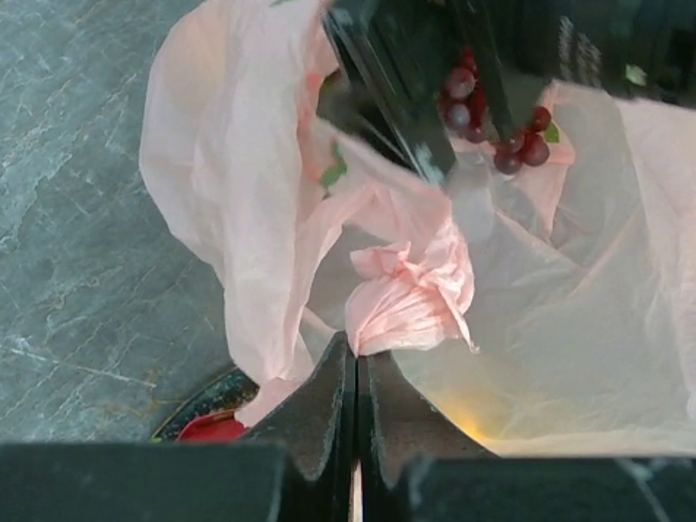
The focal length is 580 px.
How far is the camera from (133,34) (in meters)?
0.38

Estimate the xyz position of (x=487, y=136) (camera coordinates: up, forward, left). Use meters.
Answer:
(0.092, 0.424, -0.104)

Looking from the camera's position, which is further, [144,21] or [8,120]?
[144,21]

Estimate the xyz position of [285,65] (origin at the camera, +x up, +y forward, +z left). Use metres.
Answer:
(0.079, 0.234, 0.025)

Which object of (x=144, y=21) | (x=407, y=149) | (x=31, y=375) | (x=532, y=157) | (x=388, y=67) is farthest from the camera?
(x=532, y=157)

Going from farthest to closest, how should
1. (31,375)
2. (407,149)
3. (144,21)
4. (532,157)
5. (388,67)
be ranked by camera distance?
(532,157), (144,21), (31,375), (407,149), (388,67)

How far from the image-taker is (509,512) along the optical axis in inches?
1.22

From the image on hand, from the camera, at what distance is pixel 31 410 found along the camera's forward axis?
0.33 meters

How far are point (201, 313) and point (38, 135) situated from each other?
14.7 centimetres

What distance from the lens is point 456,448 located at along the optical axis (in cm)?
7.8

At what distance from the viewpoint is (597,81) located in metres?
0.18

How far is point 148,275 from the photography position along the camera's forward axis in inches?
14.27

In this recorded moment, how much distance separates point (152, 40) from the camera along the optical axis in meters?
0.39

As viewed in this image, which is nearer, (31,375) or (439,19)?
(439,19)

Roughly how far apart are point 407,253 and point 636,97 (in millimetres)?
104

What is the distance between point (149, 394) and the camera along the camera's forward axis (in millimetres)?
353

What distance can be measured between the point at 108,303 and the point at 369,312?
27.1cm

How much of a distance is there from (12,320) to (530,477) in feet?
1.21

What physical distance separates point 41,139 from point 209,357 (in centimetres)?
16.9

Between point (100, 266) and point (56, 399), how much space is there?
0.270 ft

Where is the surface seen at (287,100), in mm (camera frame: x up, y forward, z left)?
(63, 227, 24)

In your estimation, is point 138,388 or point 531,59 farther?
point 138,388

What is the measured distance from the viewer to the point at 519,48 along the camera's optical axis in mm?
192
